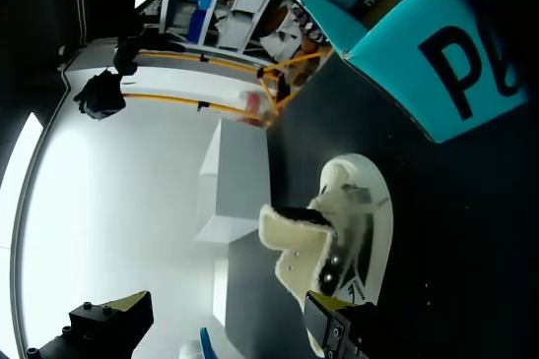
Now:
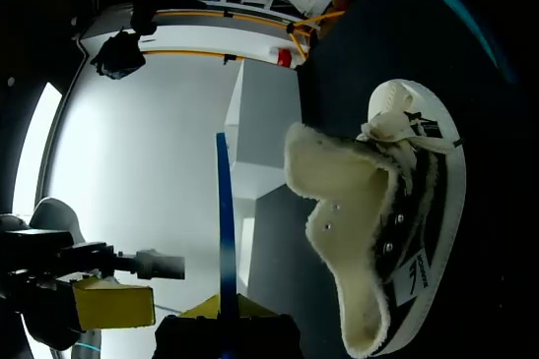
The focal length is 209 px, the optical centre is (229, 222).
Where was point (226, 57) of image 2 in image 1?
[200, 104]
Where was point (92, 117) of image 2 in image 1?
[70, 154]
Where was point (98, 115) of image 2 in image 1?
[76, 153]
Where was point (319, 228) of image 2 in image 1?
[285, 269]
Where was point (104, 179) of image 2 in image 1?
[81, 219]
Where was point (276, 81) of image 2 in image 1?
[249, 141]
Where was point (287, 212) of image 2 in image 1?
[256, 254]
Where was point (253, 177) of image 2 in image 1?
[228, 225]
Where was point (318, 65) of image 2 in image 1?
[285, 127]
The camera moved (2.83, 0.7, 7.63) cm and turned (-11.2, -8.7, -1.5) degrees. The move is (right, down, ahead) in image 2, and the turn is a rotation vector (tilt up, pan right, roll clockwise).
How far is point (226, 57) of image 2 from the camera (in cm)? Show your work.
Same point in image 1: (200, 104)
Lens distortion: too large to triangulate
Depth ≈ 106.6 cm
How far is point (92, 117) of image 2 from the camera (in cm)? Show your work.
Same point in image 1: (70, 154)
Lens distortion: too large to triangulate
Depth ≈ 147.9 cm
